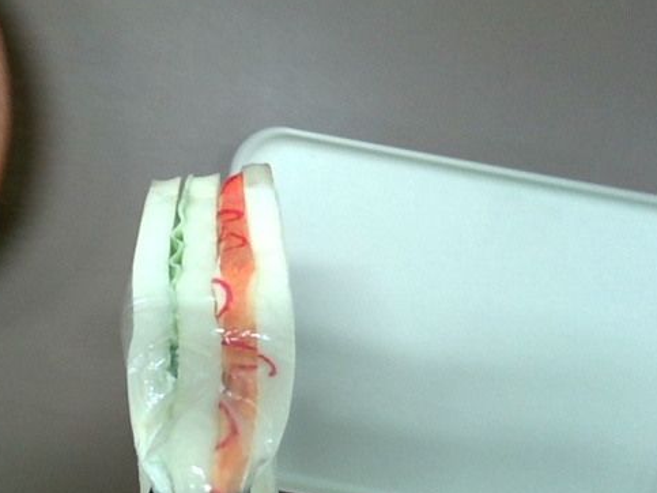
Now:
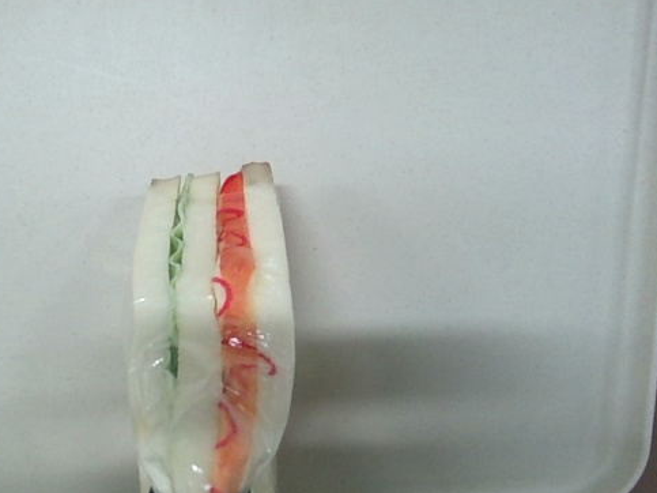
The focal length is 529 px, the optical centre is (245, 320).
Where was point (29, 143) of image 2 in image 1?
[367, 275]
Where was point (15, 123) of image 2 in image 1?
[363, 262]
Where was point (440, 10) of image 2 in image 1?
[618, 255]
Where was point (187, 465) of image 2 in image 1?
moved
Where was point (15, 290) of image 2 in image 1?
[333, 351]
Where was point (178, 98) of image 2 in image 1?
[458, 270]
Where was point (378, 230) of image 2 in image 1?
[548, 365]
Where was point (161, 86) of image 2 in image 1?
[450, 261]
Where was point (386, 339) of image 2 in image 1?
[534, 425]
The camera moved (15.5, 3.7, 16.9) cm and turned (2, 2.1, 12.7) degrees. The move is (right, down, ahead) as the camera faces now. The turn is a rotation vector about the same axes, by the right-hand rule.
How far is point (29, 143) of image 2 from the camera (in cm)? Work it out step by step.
Same point in image 1: (367, 275)
Lens distortion: small
Corrected for the turn = (367, 275) rotated by (-2, -2.1, -12.7) degrees = (336, 270)
Shift in x = 336 - 29 = 307 px
Pixels from centre = 336 - 245 = 91 px
Depth = (focal length * move right - pixels from centre * move ahead) / shift = (529 * 15.5 - 91 * 16.9) / 307 = (8199.5 - 1537.9) / 307 = 6661.6 / 307 = 21.7 cm
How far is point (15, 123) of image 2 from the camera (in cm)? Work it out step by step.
Same point in image 1: (363, 262)
Lens distortion: small
Corrected for the turn = (363, 262) rotated by (-2, -2.1, -12.7) degrees = (329, 259)
Shift in x = 329 - 15 = 314 px
Pixels from centre = 329 - 245 = 84 px
Depth = (focal length * move right - pixels from centre * move ahead) / shift = (529 * 15.5 - 84 * 16.9) / 314 = (8199.5 - 1419.6) / 314 = 6779.9 / 314 = 21.6 cm
